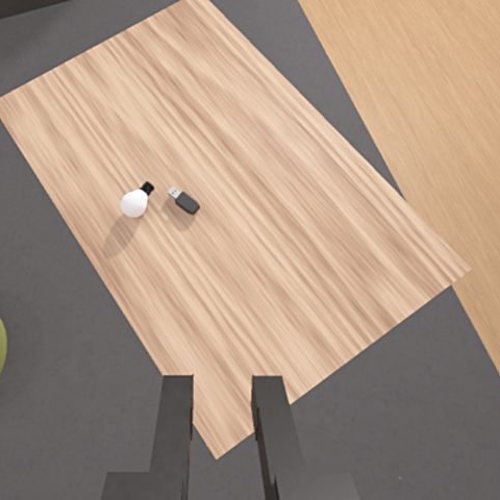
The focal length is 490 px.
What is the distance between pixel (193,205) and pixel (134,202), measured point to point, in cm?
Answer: 5.6
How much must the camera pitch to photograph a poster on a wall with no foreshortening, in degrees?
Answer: 68
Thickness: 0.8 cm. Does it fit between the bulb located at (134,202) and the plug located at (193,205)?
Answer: yep
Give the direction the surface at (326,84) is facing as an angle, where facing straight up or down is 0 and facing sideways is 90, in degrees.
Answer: 0
